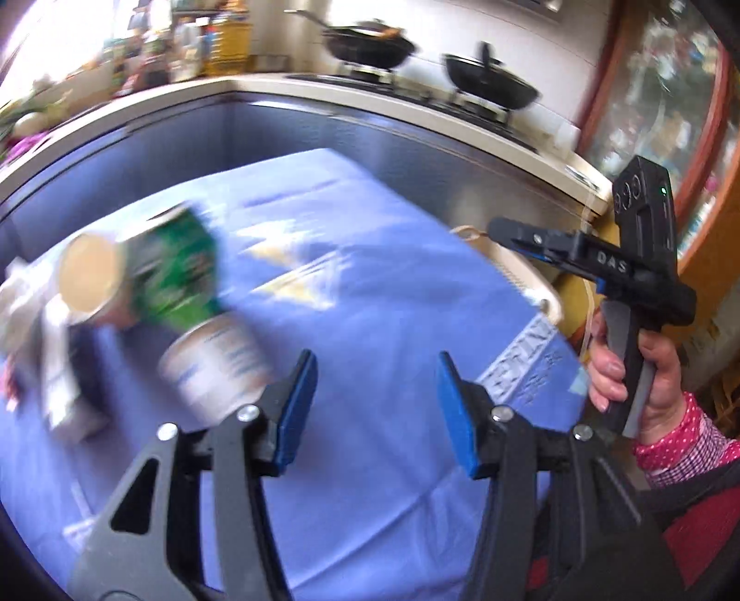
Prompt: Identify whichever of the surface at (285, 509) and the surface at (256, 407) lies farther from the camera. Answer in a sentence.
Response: The more distant is the surface at (285, 509).

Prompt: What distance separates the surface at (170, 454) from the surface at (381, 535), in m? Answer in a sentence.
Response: I get 0.166 meters.

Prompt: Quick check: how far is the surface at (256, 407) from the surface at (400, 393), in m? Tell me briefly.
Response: Around 0.169 meters.

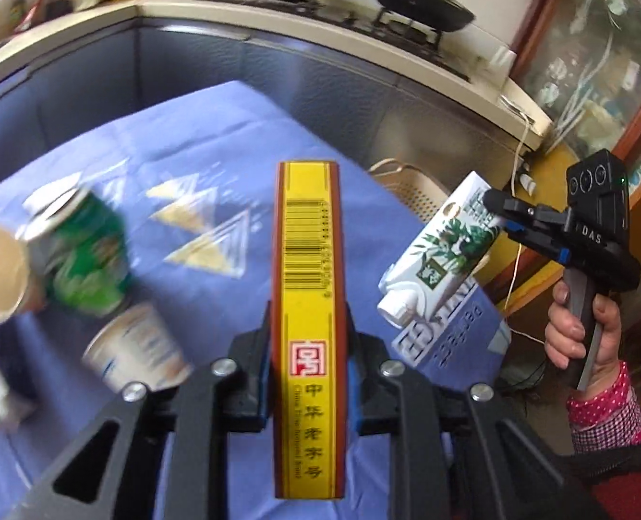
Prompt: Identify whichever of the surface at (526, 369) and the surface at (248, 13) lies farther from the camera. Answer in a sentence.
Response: The more distant is the surface at (526, 369).

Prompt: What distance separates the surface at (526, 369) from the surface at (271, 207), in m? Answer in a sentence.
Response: I get 0.915 meters.

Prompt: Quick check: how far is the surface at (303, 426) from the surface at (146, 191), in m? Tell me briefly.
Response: Around 0.301 meters.

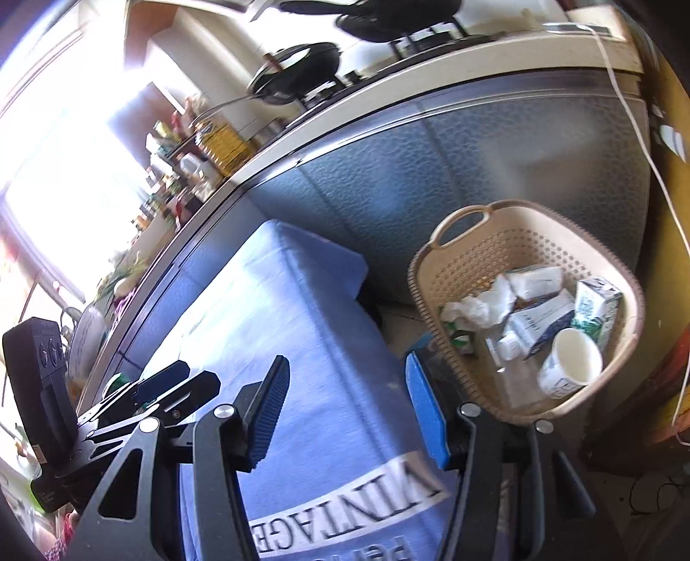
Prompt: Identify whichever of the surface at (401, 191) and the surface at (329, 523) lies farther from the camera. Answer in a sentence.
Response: The more distant is the surface at (401, 191).

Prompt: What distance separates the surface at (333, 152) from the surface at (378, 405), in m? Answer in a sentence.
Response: I get 0.525 meters.

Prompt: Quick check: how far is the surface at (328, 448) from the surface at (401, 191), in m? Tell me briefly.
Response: Around 0.495 meters.

